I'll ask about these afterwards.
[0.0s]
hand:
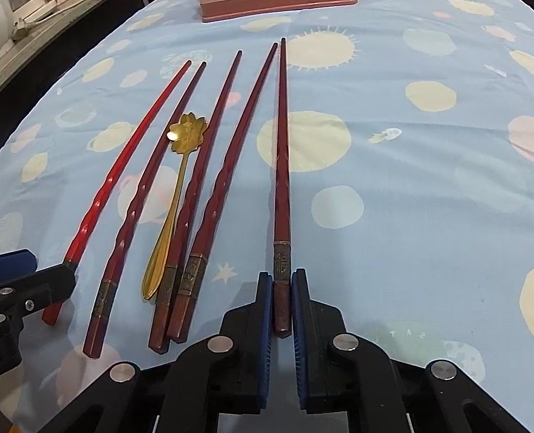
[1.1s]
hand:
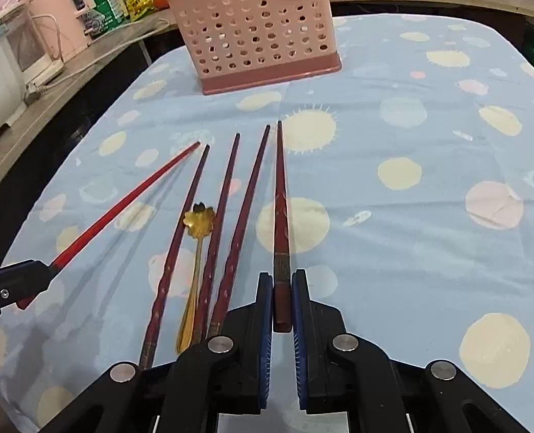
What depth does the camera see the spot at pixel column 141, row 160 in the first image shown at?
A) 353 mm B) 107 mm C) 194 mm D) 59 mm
C
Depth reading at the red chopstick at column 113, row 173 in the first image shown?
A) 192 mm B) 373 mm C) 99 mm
A
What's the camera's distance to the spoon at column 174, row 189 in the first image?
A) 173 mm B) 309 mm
A
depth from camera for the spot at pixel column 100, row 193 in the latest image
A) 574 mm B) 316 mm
B
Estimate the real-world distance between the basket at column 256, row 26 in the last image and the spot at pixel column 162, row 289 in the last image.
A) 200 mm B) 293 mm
B
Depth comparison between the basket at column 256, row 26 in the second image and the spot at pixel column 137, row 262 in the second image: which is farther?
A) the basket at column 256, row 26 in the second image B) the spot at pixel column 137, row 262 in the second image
A
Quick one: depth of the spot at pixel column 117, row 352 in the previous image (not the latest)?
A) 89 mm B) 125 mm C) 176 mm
B
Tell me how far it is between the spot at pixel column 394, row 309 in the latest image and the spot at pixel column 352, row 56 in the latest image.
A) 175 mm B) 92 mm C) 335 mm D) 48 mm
C
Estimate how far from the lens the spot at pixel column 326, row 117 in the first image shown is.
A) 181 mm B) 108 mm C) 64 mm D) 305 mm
A
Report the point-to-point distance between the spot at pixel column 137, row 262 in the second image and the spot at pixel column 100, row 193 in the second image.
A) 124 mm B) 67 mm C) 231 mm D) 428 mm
A
